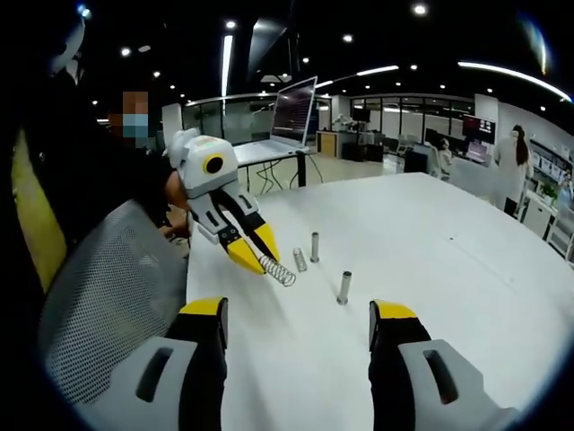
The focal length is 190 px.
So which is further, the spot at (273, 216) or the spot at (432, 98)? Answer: spot at (432, 98)
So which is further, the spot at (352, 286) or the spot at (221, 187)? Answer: spot at (352, 286)
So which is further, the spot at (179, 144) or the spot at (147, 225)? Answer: spot at (147, 225)
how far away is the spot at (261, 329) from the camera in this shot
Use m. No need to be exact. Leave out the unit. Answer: 0.22
